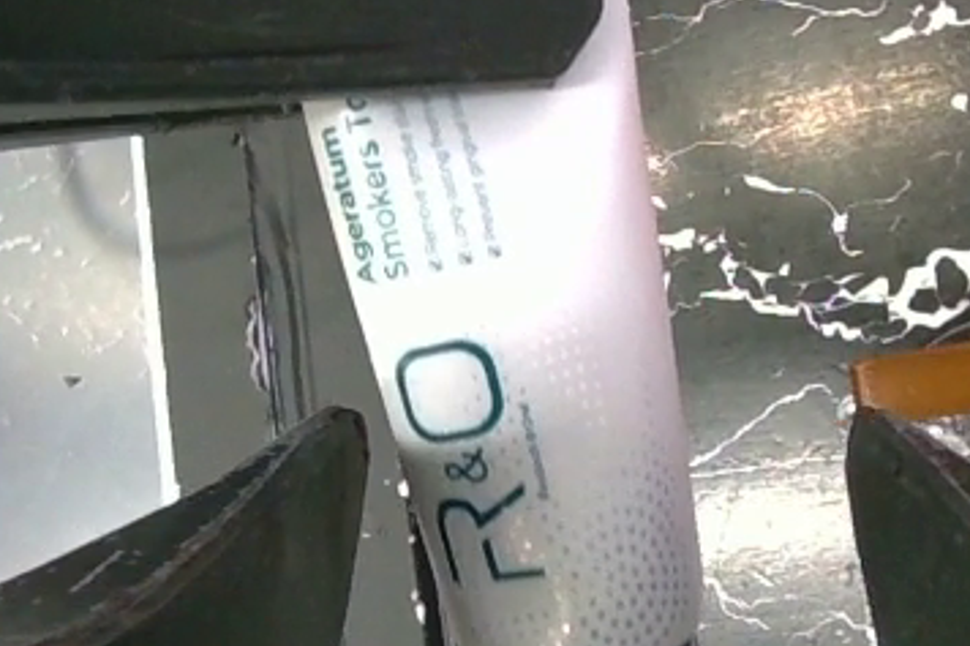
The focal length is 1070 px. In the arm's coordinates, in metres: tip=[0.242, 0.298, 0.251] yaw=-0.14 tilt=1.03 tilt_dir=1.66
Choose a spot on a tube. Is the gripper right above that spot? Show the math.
Tube: pixel (494, 219)
Where the gripper would land: (611, 439)
Error right in the picture ≈ 0.000 m
Error up in the picture ≈ 0.025 m
Picture right, in the arm's axes = (cos(yaw), sin(yaw)) = (cos(-0.14), sin(-0.14)) = (0.990, -0.140)
Picture up, in the arm's axes = (-sin(yaw), cos(yaw)) = (0.140, 0.990)
Move = error right * picture right + error up * picture up = 0.000 * (0.990, -0.140) + 0.025 * (0.140, 0.990) = (0.004, 0.025) m
Goal = tip + move = (0.242, 0.298) + (0.004, 0.025) = (0.246, 0.323) m
Distance to move = sqrt(0.004^2 + 0.025^2) = 0.025 m
Lined up (within 0.02 m)? 0.025 >= 0.02, so no
